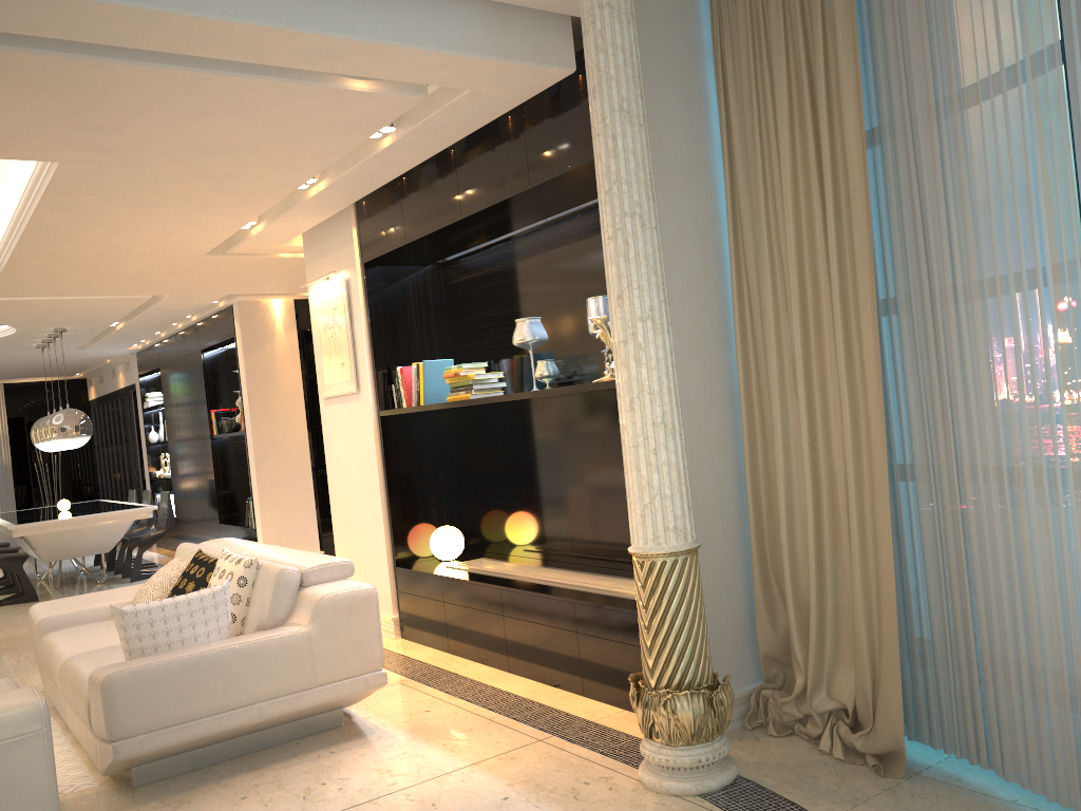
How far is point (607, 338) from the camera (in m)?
4.028
